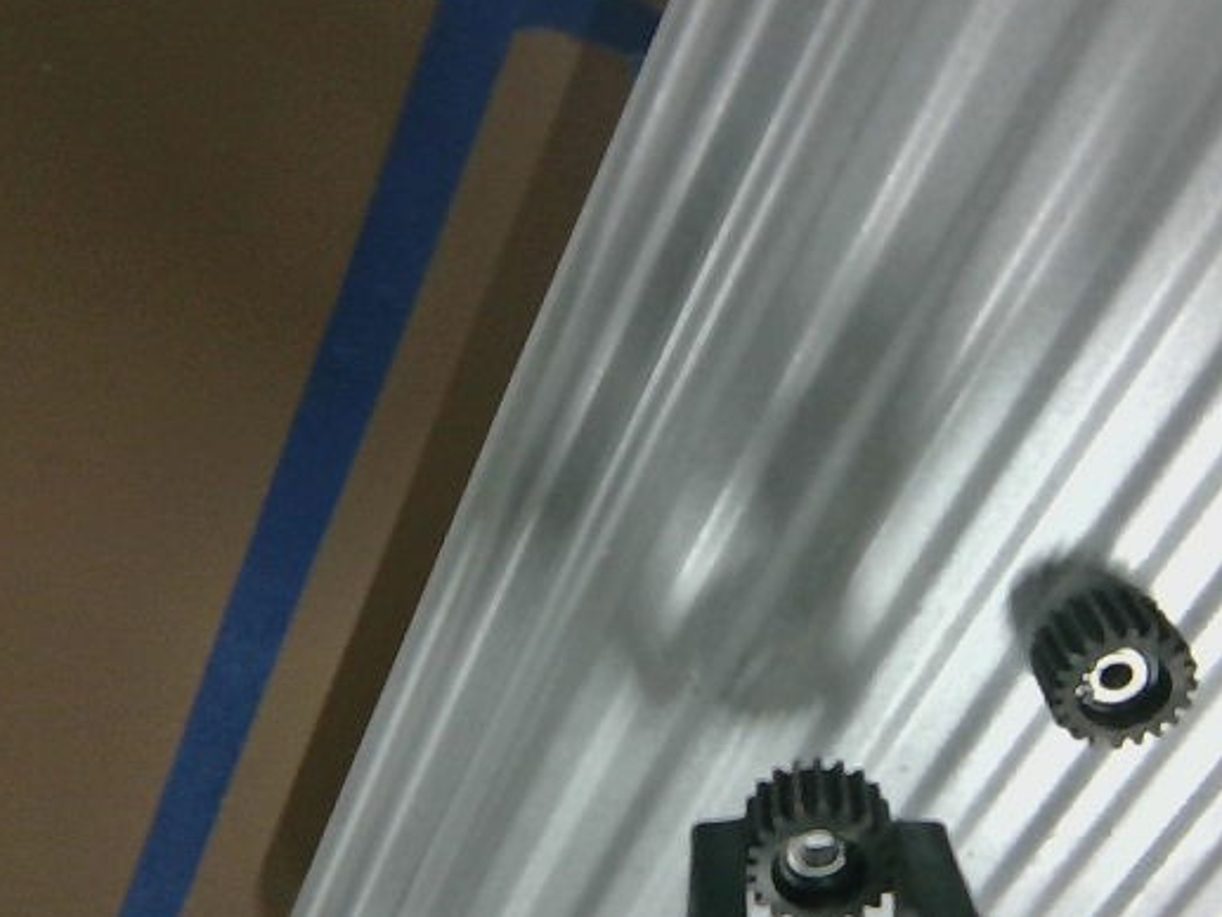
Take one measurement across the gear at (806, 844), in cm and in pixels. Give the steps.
True size: about 1.9 cm
Edges: (750, 844), (887, 844)
Size in the image = 887 - 750 = 137 px
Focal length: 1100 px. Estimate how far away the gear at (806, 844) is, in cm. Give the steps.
Distance = focal length * true size / size in the image = 1100 * 1.9 / 137 = 15.3 cm
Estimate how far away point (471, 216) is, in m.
0.15
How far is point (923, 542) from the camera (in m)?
0.16
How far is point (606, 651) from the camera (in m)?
0.17
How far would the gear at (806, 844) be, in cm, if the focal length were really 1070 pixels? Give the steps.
Distance = focal length * true size / size in the image = 1070 * 1.9 / 137 = 14.8 cm
